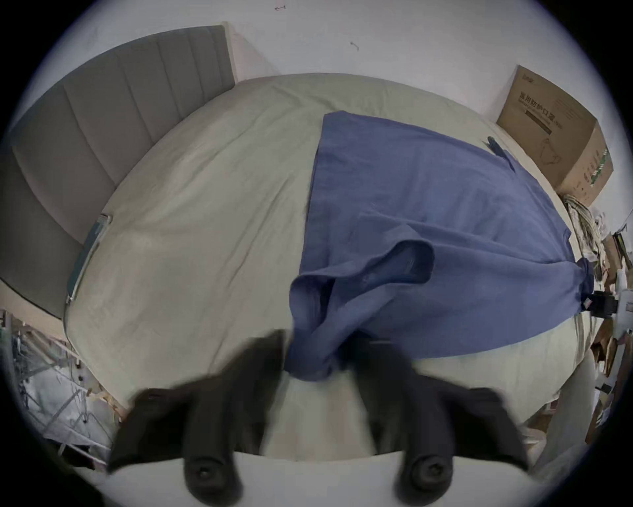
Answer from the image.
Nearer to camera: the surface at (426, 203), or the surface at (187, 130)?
surface at (426, 203)
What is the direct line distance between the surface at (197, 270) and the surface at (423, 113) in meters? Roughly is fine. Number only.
0.59
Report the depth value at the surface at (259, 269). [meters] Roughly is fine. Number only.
0.15
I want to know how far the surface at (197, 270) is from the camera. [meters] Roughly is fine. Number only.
0.15
